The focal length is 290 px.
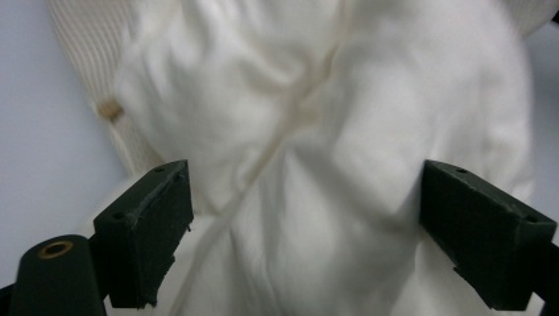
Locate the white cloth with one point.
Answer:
[330, 99]

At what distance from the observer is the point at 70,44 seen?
0.206 metres

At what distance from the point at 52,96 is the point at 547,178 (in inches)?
15.23

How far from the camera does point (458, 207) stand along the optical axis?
8.5 centimetres

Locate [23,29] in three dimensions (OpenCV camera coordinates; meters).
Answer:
(-0.198, -0.100, 0.220)

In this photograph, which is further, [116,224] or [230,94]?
[230,94]

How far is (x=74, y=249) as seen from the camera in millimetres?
62

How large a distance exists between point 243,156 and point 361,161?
9.5cm

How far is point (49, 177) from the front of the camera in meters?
0.181

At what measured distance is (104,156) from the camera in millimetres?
190

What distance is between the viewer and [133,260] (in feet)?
0.215

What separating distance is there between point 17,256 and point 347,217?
0.186 meters

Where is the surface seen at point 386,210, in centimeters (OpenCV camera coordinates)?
(3.6, 1.7, 9.6)

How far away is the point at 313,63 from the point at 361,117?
8.7cm

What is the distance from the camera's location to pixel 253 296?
10.4cm

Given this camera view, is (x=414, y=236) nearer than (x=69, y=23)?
Yes

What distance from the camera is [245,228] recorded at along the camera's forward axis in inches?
4.48

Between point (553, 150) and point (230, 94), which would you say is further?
point (553, 150)
